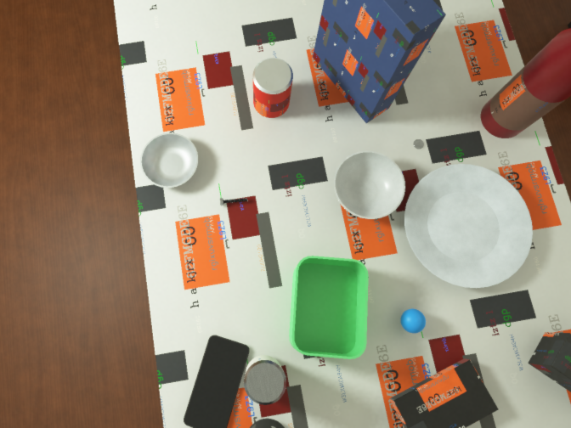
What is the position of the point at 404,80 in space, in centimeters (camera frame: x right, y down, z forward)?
(21.0, -23.8, 84.6)

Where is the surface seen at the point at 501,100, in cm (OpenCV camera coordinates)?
(39.8, -20.9, 89.0)

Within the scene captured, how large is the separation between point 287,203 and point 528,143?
49.6cm

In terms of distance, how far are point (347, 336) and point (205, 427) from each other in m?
0.296

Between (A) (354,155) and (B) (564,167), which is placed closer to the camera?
(A) (354,155)

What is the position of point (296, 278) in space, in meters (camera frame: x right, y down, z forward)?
(0.019, 0.110, 0.801)

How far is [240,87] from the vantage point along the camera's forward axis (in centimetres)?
95.8

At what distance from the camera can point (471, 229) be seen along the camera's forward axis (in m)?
0.912

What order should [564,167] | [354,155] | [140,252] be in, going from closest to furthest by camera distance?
[354,155]
[140,252]
[564,167]

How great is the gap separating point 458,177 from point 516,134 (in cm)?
15.2

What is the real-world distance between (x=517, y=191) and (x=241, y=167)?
0.525 metres

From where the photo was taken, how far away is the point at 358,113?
954mm

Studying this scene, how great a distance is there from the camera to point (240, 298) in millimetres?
860

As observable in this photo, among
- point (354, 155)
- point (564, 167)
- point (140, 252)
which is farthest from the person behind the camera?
point (564, 167)

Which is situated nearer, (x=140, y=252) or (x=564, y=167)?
(x=140, y=252)

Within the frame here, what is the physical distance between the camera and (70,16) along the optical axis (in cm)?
180.1

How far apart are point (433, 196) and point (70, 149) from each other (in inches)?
52.62

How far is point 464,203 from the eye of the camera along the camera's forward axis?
923 millimetres

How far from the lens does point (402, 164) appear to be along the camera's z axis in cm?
93.9

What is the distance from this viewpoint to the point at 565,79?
748 mm

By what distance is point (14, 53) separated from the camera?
1752mm

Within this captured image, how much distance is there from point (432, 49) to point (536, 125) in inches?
10.16

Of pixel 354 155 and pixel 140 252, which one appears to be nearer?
pixel 354 155
